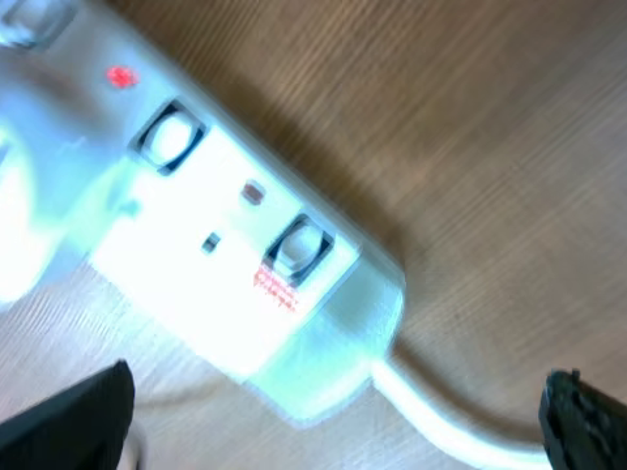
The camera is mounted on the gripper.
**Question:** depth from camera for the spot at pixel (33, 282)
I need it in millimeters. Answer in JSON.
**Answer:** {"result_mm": 126}

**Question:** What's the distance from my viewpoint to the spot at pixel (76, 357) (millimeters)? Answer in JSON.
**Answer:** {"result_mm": 204}

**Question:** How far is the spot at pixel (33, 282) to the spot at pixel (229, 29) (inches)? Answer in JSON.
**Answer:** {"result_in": 3.9}

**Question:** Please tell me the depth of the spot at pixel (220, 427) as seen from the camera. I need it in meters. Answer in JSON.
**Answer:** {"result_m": 0.200}

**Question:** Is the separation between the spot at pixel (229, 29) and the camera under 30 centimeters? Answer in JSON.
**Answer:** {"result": true}

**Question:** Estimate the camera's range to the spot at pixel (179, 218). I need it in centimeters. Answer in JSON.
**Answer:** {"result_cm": 14.0}

